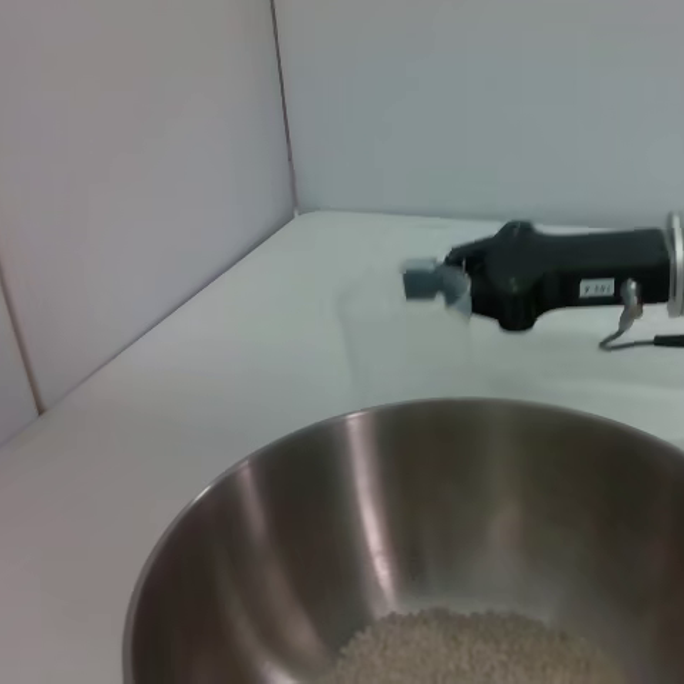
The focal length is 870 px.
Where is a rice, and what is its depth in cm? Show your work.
Pixel: (429, 647)
Edge pixels: (346, 646), (593, 646)
Apparent size = 593 - 346 = 247 px
Actual size ≈ 10.4 cm
Depth = focal length * actual size / apparent size = 870 * 10.4 / 247 = 36.6 cm
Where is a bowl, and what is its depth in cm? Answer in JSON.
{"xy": [559, 516], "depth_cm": 38.5}
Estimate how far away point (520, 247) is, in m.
0.473
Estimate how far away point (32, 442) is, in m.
0.541
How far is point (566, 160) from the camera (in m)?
0.798
